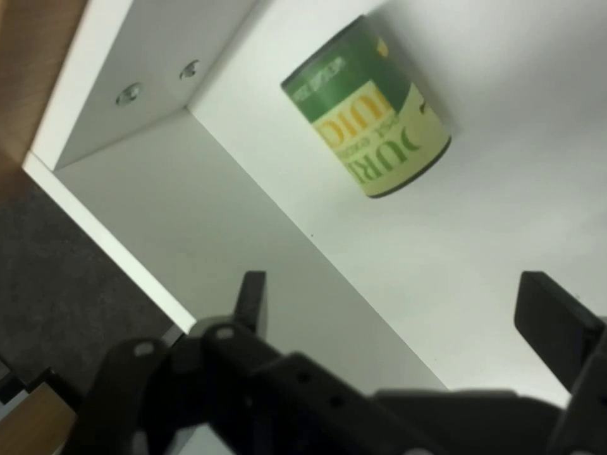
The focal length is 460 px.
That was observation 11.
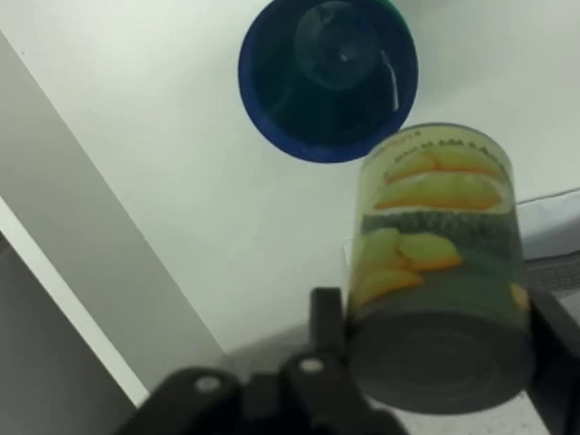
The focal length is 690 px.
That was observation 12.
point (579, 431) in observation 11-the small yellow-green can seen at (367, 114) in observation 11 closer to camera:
Point (579, 431) in observation 11.
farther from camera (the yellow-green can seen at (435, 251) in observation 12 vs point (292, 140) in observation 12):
Point (292, 140) in observation 12.
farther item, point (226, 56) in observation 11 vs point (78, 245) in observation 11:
Point (78, 245) in observation 11.
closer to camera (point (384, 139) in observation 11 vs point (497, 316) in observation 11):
Point (384, 139) in observation 11.
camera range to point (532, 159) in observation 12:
15.5 in.
